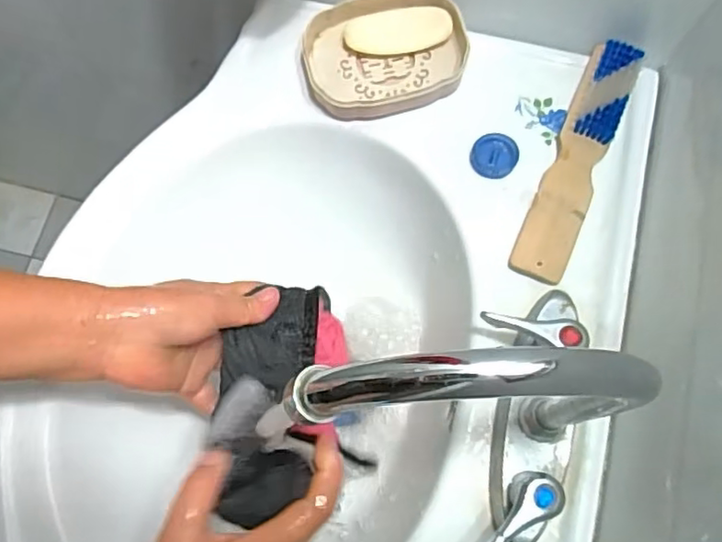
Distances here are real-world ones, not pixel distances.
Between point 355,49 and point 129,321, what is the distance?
0.954 ft

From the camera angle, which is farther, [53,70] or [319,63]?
[53,70]

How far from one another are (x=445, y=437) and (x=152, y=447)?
0.768 ft

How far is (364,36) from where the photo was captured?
1.725ft

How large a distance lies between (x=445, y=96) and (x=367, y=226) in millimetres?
136

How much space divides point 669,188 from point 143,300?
0.393m

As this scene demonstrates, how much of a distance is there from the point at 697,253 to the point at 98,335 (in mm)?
418

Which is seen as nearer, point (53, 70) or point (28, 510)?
point (28, 510)

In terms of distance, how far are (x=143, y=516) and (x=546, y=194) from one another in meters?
0.390

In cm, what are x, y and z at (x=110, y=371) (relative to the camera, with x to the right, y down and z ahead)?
(-15.2, 6.1, 37.7)

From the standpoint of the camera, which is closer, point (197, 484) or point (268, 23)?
point (197, 484)

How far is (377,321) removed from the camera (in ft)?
1.854

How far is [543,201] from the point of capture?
18.78 inches

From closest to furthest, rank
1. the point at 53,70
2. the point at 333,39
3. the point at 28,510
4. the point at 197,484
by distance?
the point at 197,484
the point at 28,510
the point at 333,39
the point at 53,70

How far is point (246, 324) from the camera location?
42.9 centimetres

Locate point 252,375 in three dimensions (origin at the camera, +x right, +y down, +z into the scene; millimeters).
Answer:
(-72, 69, 413)

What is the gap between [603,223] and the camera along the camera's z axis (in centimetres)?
50.2

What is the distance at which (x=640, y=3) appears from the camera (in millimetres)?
472

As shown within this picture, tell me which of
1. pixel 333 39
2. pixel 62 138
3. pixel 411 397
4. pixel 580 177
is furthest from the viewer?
pixel 62 138

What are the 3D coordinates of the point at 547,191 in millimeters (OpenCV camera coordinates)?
(144, -61, 479)

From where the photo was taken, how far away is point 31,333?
0.347 m

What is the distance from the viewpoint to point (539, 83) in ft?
1.700

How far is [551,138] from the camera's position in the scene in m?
0.505
